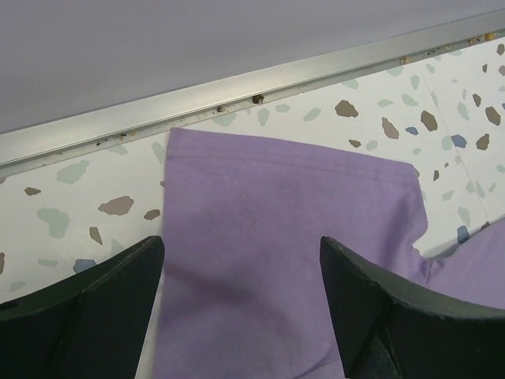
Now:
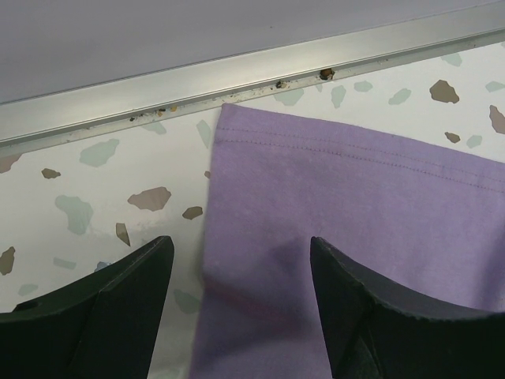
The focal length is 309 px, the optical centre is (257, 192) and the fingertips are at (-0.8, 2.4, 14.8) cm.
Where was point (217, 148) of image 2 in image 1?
[169, 162]
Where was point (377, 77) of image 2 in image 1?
[294, 100]
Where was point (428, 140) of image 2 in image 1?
[335, 146]
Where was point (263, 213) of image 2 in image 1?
[208, 211]
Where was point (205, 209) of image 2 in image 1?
[162, 211]
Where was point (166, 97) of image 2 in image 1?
[125, 125]
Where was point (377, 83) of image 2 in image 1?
[294, 105]
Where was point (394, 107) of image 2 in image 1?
[307, 123]
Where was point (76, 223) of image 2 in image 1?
[56, 229]
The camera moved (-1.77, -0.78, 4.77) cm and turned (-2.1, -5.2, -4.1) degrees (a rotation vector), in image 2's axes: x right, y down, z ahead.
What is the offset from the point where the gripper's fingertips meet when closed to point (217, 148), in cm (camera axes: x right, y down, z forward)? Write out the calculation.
Match in image 1: (169, 162)
Lens distortion: small
With the camera's turn undone = (169, 162) rotated by (2.1, 5.2, 4.1) degrees = (201, 146)
Disparity in x = 201 − 217 = -16 px
Pixels from centre = 201 − 257 = -56 px
Depth = (focal length × move right − pixels from centre × move ahead) / disparity = (309 × (-1.77) − (-56) × 4.77) / (-16) = (-546.93 − (-267.12)) / (-16) = -279.81 / (-16) = 17.5 cm
Right of the camera = (x − centre x) × depth / focal length = (217 − 257) × 17.5 / 309 = -2.3 cm
Down from the camera = (y − centre y) × depth / focal length = (148 − 192) × 17.5 / 309 = -2.5 cm
Offset = (right, down, depth) − fingertips = (-2.3, -2.5, 17.5) − (-0.8, 2.4, 14.8) = (-1.5, -4.9, 2.7) cm
Would closing now pinch that exact spot? no
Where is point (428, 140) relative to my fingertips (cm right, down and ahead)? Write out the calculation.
Match in image 1: (335, 146)
Lens distortion: small
With the camera's turn undone = (335, 146) rotated by (2.1, 5.2, 4.1) degrees = (370, 140)
Disparity in x = 370 − 428 = -58 px
Pixels from centre = 370 − 257 = 113 px
Depth = (focal length × move right − pixels from centre × move ahead) / disparity = (309 × (-1.77) − 113 × 4.77) / (-58) = (-546.93 − 539.01) / (-58) = -1085.94 / (-58) = 18.7 cm
Right of the camera = (x − centre x) × depth / focal length = (428 − 257) × 18.7 / 309 = 10.3 cm
Down from the camera = (y − centre y) × depth / focal length = (140 − 192) × 18.7 / 309 = -3.1 cm
Offset = (right, down, depth) − fingertips = (10.3, -3.1, 18.7) − (-0.8, 2.4, 14.8) = (11.1, -5.5, 3.9) cm
Would closing now pinch that exact spot? no
